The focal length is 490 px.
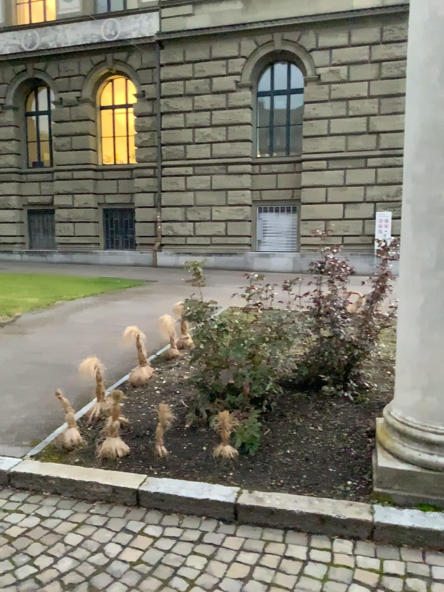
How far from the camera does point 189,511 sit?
262 centimetres

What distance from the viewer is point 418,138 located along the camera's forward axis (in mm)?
2492

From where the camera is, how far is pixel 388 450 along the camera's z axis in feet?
8.67

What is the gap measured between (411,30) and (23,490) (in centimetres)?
331

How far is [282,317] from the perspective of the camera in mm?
3434

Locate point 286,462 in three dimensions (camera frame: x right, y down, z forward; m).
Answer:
(0.40, 1.04, 2.94)

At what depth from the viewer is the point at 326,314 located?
12.8 feet

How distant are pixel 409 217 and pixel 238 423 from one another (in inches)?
67.5

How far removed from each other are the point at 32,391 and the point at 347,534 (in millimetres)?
3036

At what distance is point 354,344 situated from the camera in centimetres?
382

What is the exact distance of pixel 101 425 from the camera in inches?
135

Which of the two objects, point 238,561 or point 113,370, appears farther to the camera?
point 113,370

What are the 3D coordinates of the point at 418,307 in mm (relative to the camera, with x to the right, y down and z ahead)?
(1030, 94, 2551)

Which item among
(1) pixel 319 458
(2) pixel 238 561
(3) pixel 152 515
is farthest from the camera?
(1) pixel 319 458

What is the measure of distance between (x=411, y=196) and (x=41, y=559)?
2549 millimetres

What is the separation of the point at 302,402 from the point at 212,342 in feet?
2.85

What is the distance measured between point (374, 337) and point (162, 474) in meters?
2.02

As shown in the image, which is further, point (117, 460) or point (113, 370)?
point (113, 370)

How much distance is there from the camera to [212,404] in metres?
3.55

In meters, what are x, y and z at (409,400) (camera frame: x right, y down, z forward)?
(1.03, 0.60, 2.67)

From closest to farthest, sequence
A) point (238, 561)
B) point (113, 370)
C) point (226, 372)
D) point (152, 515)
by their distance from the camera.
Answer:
point (238, 561) < point (152, 515) < point (226, 372) < point (113, 370)

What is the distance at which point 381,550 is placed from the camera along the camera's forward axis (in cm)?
232

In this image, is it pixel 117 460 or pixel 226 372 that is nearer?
pixel 117 460
